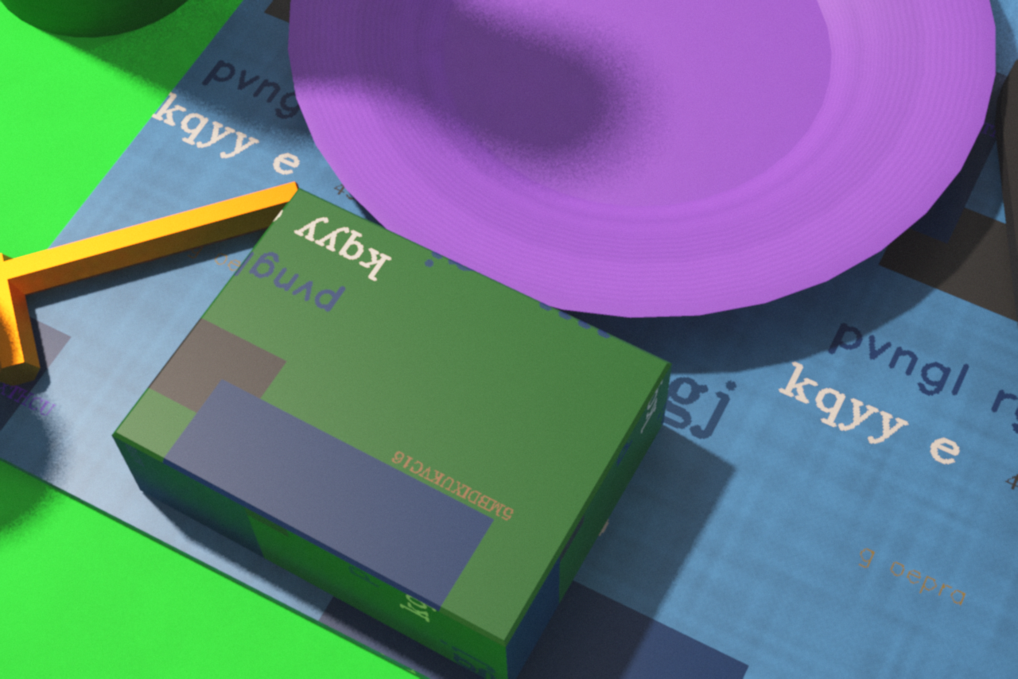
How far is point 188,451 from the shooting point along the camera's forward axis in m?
0.317

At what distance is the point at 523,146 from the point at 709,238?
0.051 m

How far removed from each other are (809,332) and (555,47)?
0.096 m

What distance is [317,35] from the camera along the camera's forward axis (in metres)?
0.385

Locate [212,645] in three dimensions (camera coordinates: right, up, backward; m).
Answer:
(-0.060, -0.062, -0.329)

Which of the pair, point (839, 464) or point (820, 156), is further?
point (820, 156)

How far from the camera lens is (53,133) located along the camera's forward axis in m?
0.393

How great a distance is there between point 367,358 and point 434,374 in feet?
0.047

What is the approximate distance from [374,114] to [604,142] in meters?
0.054

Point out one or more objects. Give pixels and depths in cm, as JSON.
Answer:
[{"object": "box", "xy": [398, 432], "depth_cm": 31.8}]

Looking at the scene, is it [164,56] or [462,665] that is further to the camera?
[164,56]

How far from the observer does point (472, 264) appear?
35.1 centimetres

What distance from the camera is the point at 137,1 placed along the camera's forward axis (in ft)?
1.317

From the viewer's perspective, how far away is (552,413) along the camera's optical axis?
31.9 centimetres

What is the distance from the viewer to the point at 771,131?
38.1cm

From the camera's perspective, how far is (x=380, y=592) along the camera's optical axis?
0.310m

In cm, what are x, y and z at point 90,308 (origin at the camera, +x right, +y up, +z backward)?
(-9.4, 0.7, -36.6)
